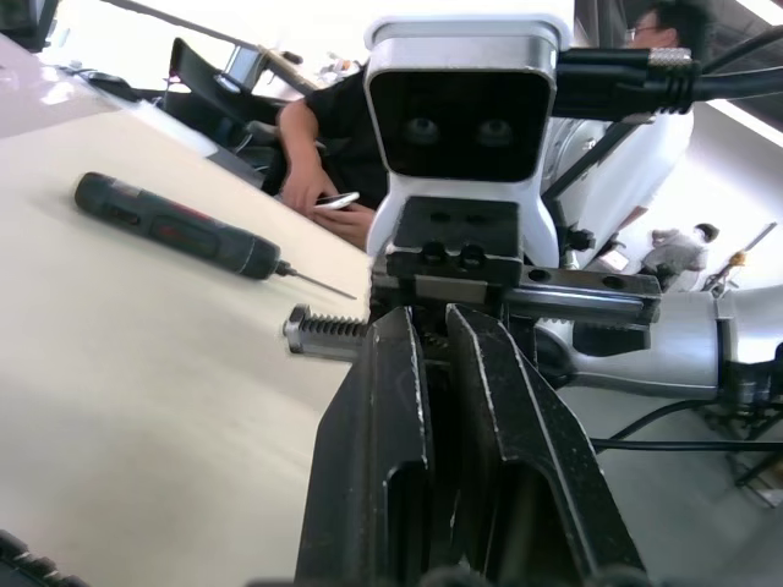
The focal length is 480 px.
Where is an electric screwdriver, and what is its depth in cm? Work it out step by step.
Location: (171, 230)
Endpoints: (208, 261), (223, 224)
Apparent size = sqrt((223 - 208)^2 + (261 - 224)^2) = 40 px
Physical size ≈ 3.6 cm
Depth = focal length * physical size / apparent size = 480 * 3.6 / 40 = 43.2 cm
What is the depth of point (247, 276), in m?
0.449
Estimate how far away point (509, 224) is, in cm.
13.3
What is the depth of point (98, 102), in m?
0.554
